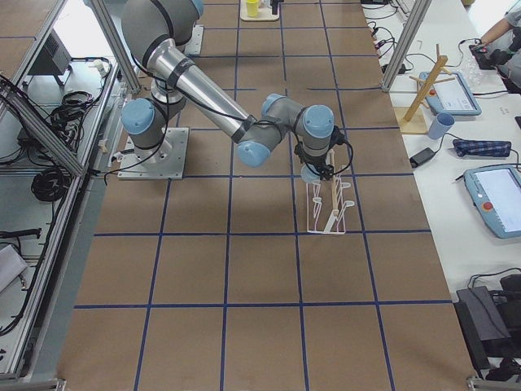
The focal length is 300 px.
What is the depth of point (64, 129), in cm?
209.1
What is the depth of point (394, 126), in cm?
129.8
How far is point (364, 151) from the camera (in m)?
1.235
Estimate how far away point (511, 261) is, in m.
1.084
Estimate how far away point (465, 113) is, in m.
1.411
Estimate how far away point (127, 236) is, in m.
1.058
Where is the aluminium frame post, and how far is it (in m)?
(416, 17), 1.104 m
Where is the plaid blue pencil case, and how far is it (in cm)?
(472, 147), 129.2 cm
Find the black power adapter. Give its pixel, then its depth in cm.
(421, 157), 128.5 cm
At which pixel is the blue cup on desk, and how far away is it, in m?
(443, 122), 1.301 m
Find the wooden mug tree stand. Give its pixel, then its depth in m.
(414, 118), 1.401 m
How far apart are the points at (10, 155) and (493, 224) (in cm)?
275.3
